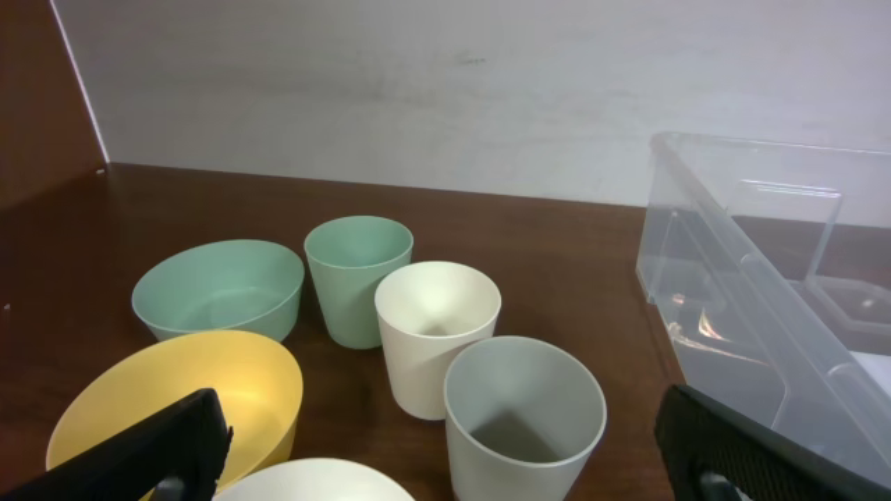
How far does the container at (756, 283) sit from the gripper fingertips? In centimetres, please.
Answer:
18.6 cm
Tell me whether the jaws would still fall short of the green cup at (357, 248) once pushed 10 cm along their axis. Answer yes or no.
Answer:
yes
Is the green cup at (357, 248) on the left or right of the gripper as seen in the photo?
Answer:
left
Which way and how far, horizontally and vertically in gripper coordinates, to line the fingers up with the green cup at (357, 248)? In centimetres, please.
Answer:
left 7.4 cm, down 8.9 cm
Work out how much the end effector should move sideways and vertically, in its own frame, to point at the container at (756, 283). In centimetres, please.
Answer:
right 14.5 cm, down 3.3 cm
